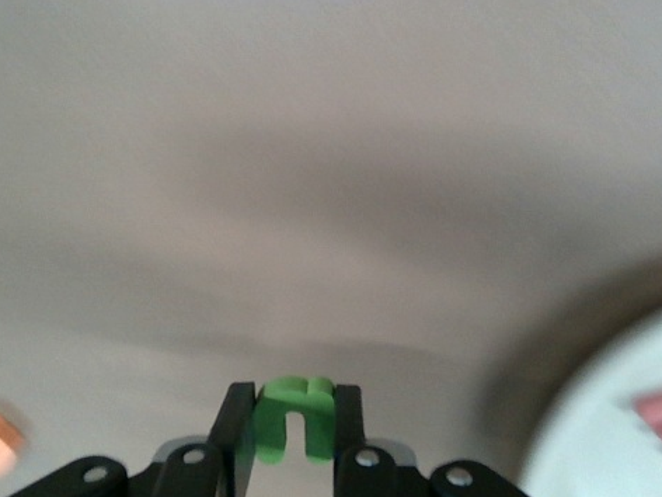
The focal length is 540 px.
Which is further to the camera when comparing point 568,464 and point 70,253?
point 568,464

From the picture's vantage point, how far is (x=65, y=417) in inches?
8.92

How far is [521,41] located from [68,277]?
180 mm

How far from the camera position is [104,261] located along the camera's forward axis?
0.656 feet

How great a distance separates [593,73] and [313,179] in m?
0.099

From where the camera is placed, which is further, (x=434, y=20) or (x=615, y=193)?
(x=615, y=193)

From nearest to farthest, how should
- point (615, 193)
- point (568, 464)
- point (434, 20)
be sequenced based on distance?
1. point (434, 20)
2. point (615, 193)
3. point (568, 464)

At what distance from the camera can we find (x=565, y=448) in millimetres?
217

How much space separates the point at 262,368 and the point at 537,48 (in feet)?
0.500

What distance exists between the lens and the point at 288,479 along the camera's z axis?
23.7cm

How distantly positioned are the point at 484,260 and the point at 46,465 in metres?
0.202

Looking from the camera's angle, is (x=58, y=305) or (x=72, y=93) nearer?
(x=72, y=93)

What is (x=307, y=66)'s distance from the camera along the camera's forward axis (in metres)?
0.174

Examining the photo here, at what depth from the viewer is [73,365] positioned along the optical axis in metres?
0.217

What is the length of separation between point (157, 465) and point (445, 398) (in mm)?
129

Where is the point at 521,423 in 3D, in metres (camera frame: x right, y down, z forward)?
(0.078, 0.071, 0.224)

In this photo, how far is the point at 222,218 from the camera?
193 mm

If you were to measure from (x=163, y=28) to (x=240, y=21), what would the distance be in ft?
0.082

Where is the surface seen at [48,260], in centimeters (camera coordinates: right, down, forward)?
(-10.4, 0.4, 20.0)

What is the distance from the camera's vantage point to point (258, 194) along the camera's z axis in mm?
190

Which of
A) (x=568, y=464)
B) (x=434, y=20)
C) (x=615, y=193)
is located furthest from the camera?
(x=568, y=464)

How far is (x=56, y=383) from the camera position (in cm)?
22.0

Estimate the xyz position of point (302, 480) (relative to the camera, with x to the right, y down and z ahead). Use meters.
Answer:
(-0.012, 0.099, 0.237)
